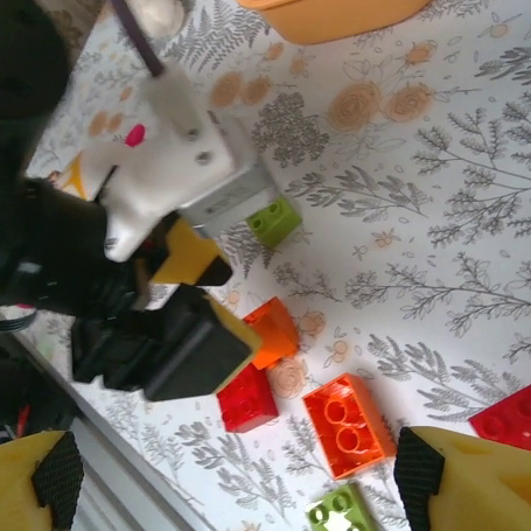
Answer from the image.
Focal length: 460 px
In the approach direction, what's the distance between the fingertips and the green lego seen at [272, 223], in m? 0.238
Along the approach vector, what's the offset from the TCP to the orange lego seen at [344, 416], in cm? 12.1
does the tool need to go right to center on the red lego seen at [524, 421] yes
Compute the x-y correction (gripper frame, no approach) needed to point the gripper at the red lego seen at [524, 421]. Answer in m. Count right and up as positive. [0.117, -0.059]
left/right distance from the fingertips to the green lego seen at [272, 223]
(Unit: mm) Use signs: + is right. 28
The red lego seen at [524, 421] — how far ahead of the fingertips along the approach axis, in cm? 7.0
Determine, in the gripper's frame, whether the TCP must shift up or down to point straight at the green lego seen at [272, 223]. down
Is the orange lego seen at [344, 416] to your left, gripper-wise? no
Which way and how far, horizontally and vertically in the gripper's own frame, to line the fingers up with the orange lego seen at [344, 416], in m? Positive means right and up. [0.060, -0.101]
